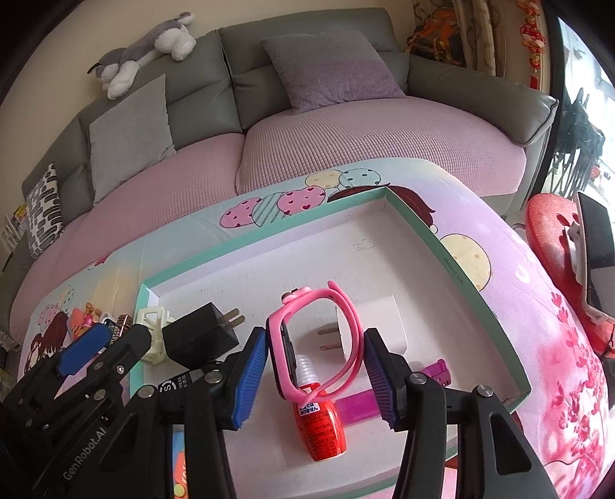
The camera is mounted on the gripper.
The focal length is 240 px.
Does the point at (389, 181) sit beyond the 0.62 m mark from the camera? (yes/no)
no
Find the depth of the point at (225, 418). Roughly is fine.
roughly 0.06 m
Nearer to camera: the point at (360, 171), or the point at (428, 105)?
the point at (360, 171)
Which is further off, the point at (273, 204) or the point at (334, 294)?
the point at (273, 204)
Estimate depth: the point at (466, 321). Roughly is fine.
roughly 0.15 m
